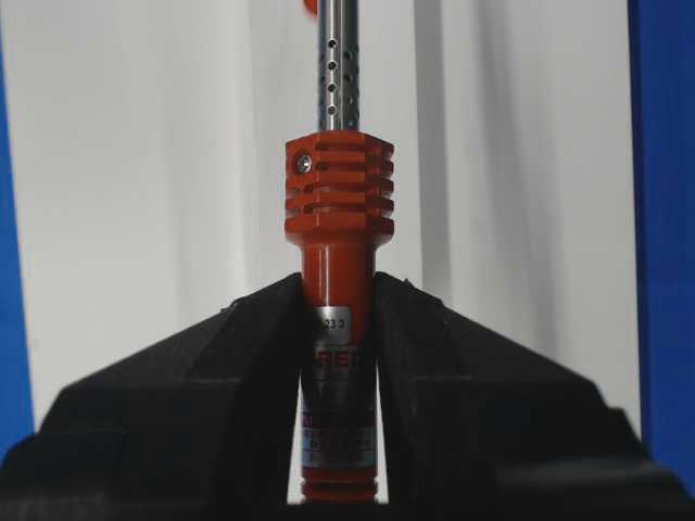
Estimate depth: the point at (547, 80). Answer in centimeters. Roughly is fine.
I'd say 26 cm.
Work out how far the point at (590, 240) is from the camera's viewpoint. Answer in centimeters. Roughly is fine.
26 cm from the camera.
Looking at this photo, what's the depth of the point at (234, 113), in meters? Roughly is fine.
0.25 m or so.
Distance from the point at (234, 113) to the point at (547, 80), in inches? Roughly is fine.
Straight line: 5 in.
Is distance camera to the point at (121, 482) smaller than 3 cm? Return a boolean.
False
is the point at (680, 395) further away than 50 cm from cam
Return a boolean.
False
